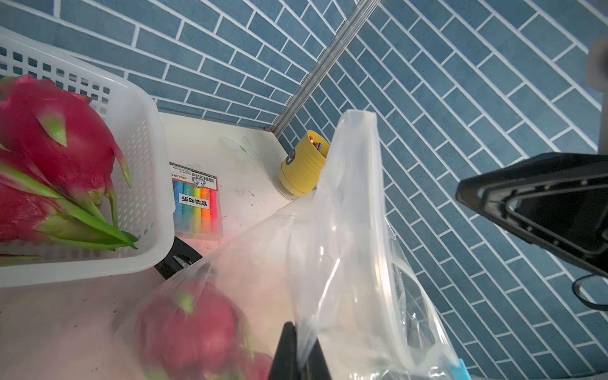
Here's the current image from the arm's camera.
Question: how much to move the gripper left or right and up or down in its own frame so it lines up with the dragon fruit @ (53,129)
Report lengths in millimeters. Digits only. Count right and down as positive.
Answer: (-241, -55)

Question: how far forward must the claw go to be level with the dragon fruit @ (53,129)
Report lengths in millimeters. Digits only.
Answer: 157

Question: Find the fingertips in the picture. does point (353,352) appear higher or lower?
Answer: lower

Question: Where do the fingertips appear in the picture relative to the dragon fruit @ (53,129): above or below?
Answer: below

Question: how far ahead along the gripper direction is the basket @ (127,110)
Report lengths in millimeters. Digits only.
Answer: 265

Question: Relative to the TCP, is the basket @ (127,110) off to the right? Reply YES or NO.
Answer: NO

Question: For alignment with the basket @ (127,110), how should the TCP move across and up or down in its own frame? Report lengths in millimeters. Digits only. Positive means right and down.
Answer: (-242, -63)

